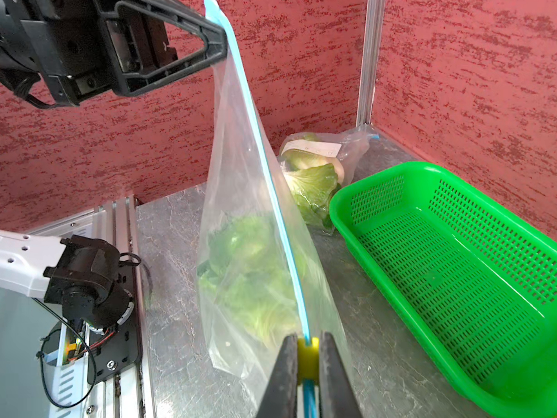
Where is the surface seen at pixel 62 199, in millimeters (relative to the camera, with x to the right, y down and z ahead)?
(-493, -22, 657)

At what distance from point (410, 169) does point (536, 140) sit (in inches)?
8.88

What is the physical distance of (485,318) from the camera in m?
0.394

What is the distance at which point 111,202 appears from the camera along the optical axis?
0.706 metres

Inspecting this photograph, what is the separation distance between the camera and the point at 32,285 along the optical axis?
1.169 feet

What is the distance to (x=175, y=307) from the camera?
48.8 centimetres

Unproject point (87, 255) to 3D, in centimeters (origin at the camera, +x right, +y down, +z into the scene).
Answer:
(-26.3, 6.0, 39.6)

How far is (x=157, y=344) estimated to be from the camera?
0.448 metres

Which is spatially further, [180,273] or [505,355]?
[180,273]

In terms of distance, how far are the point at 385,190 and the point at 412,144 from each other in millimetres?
302

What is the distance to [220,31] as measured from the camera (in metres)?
0.171

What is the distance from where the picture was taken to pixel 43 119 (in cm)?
55.4

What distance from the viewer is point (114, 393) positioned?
408 mm

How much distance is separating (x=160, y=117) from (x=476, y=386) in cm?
71.2

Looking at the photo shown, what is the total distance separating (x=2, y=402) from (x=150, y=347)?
200 mm

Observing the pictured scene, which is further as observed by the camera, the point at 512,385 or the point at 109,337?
the point at 109,337

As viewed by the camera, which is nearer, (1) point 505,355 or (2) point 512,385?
(2) point 512,385

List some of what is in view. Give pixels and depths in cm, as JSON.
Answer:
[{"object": "yellow slider", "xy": [307, 358], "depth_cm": 8.7}]
